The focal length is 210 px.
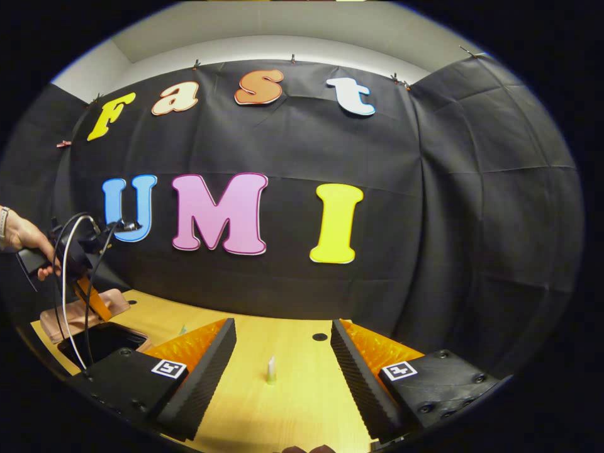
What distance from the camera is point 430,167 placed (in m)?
0.659

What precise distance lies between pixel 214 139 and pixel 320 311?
2.732 ft

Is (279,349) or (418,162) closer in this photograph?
(279,349)

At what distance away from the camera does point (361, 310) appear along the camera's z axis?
708 mm

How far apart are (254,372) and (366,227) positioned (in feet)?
2.031

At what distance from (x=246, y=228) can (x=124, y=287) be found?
828mm

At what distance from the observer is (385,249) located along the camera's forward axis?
2.255 feet

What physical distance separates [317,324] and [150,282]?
0.761 meters

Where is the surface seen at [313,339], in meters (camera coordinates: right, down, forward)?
(0.045, 0.421, 0.564)

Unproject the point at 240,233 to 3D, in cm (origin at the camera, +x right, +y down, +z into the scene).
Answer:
(-20.4, 2.7, 64.3)

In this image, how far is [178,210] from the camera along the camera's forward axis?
62.3 centimetres

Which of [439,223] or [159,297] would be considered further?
[159,297]

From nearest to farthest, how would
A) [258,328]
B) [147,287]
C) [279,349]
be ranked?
[279,349], [258,328], [147,287]

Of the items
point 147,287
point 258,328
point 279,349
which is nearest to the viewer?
point 279,349

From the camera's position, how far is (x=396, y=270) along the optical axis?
69.7 cm

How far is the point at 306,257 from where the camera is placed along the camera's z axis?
0.669 meters

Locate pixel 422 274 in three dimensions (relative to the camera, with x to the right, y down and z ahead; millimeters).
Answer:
(480, 205, 666)

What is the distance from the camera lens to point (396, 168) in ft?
2.208

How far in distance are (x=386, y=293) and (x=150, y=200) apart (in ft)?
3.344

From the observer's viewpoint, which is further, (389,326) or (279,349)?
(389,326)

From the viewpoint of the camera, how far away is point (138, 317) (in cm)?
50.8

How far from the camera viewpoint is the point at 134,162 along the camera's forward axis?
57.7cm

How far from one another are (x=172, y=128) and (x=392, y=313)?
1.270m
